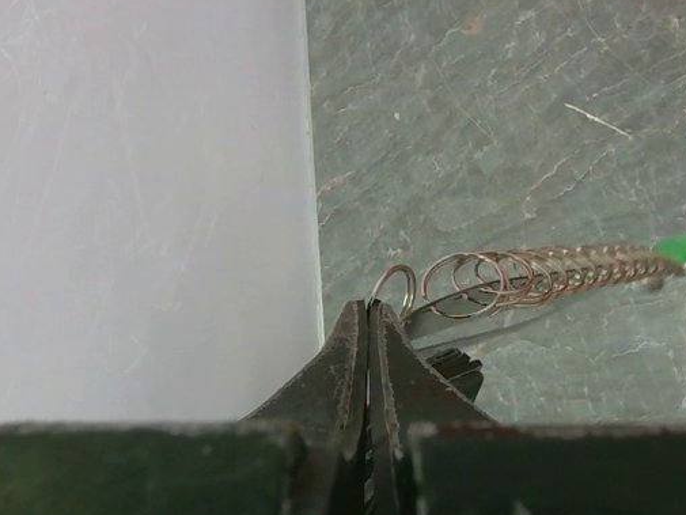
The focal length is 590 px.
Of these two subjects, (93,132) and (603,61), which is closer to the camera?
(603,61)

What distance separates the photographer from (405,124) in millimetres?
634

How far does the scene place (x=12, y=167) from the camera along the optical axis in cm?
59.0

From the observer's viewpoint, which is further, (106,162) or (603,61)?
(106,162)

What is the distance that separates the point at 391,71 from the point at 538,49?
7.25 inches

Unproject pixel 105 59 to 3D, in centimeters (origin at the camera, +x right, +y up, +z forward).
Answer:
(-26.2, 21.9, 65.6)

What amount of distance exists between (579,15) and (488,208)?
0.18 m

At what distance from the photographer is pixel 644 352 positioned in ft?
1.45

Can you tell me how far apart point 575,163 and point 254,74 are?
46.2cm

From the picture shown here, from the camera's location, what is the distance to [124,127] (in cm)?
66.4

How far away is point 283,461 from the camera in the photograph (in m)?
0.04

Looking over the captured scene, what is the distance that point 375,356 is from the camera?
108mm

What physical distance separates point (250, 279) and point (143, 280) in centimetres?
13.7

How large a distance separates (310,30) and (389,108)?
0.623 feet

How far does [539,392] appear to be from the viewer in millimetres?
512

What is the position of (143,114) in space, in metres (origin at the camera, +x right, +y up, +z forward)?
(-0.227, 0.163, 0.679)

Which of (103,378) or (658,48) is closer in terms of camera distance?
(658,48)

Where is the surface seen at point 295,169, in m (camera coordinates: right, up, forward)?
(-0.064, 0.121, 0.806)

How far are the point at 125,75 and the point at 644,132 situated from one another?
21.34 inches

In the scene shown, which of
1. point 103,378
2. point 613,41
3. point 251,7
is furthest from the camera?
point 251,7

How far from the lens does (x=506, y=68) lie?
0.54 meters

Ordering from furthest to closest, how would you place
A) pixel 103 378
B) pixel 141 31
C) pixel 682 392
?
1. pixel 141 31
2. pixel 103 378
3. pixel 682 392

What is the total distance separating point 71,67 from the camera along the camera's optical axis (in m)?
0.63
